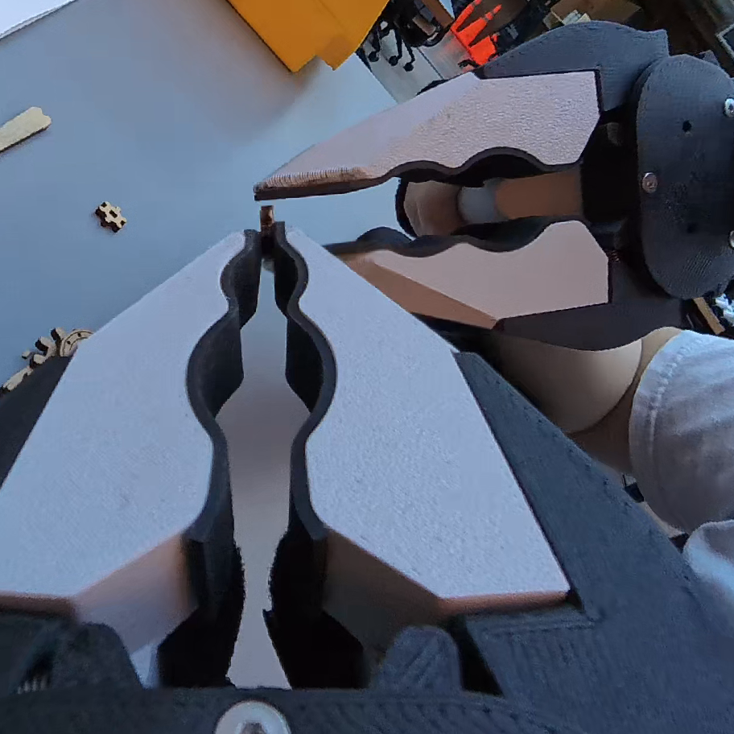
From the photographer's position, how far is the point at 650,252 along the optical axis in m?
0.200

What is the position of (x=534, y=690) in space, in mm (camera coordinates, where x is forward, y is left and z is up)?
(64, -14, -27)

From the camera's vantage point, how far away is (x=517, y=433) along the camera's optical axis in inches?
3.45

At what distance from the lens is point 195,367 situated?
92mm

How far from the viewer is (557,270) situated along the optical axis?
0.188 metres

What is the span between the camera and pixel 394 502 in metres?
0.077

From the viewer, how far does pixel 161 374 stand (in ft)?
0.294

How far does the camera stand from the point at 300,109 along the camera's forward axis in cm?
44.2

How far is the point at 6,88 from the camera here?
0.695 feet

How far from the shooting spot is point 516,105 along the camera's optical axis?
17.2 cm
